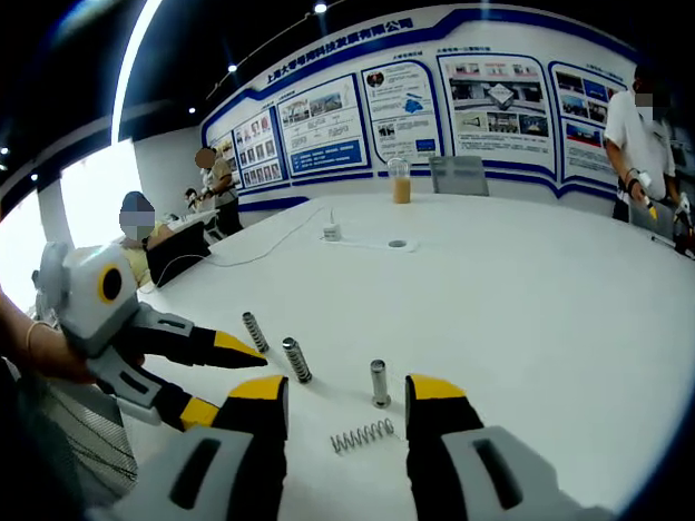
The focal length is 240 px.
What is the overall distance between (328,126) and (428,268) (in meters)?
2.449

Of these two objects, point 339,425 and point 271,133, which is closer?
point 339,425

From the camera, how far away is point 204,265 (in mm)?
614

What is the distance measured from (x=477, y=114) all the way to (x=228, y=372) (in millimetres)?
2216

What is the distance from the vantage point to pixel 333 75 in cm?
192.3

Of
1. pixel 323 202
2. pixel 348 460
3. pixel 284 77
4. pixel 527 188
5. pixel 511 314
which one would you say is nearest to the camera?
pixel 348 460

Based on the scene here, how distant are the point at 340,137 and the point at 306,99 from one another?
0.674 meters

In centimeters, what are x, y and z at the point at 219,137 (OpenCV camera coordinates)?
(-230.4, -225.0, 337.2)

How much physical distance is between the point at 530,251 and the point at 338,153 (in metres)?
2.380

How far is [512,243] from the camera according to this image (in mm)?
429

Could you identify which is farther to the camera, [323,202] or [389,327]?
[323,202]

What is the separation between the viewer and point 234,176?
11.914 feet

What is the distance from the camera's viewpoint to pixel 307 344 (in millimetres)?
274

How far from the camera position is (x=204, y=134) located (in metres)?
3.596

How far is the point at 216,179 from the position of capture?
6.854 ft

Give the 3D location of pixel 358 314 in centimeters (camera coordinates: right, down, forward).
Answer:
(1.4, 7.4, 31.5)

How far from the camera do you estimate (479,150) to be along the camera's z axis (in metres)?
1.622

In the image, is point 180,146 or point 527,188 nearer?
point 527,188

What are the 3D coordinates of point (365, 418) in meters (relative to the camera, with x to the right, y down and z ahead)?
(0.016, 0.140, 0.174)

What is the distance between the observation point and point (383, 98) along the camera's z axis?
1829 mm

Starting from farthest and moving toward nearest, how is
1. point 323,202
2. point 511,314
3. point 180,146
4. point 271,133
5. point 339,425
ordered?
point 180,146
point 271,133
point 323,202
point 511,314
point 339,425

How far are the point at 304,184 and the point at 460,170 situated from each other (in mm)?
1972

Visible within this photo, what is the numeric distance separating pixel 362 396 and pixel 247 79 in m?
3.923
